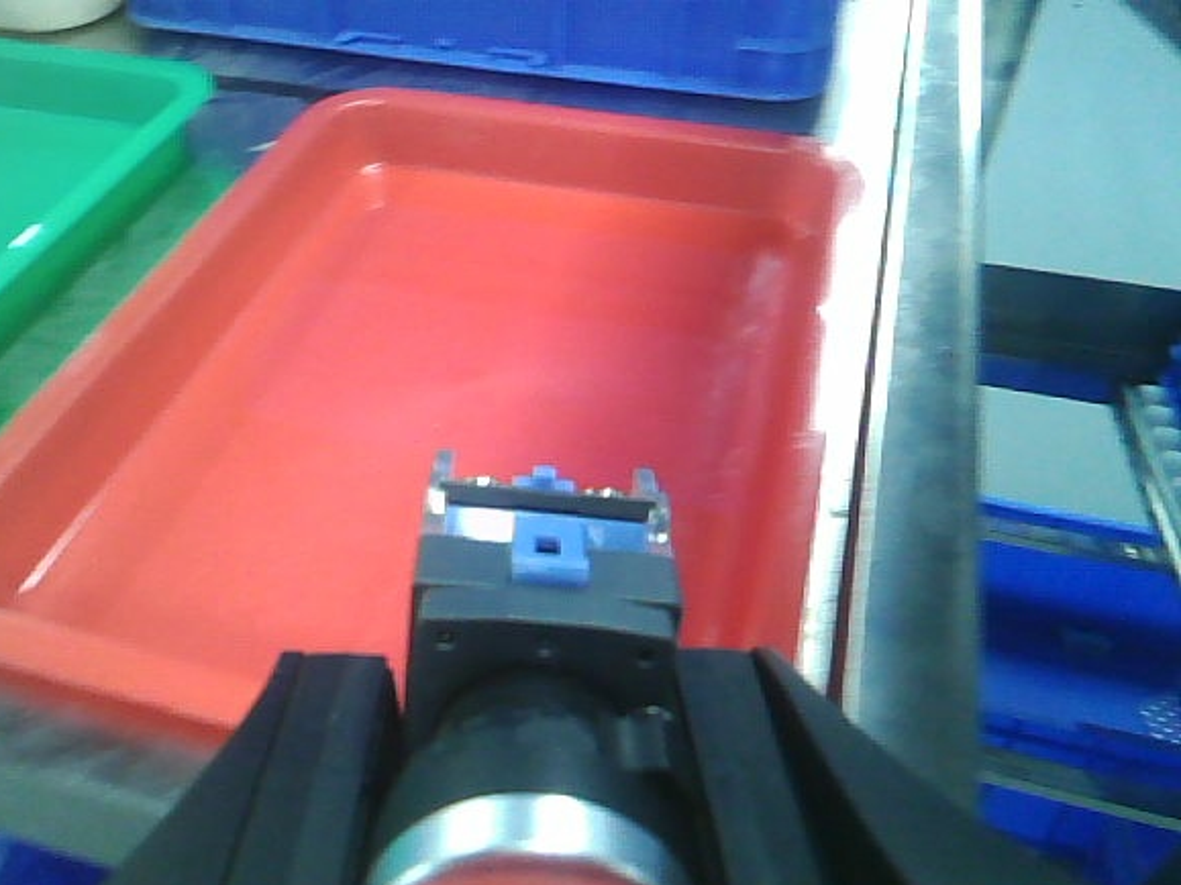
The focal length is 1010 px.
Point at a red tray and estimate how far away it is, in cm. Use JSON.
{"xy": [508, 284], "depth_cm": 44.2}
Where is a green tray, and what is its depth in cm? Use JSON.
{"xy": [19, 151], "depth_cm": 52.8}
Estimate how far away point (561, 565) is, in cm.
10.6
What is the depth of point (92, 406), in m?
0.359
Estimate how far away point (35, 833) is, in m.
0.283
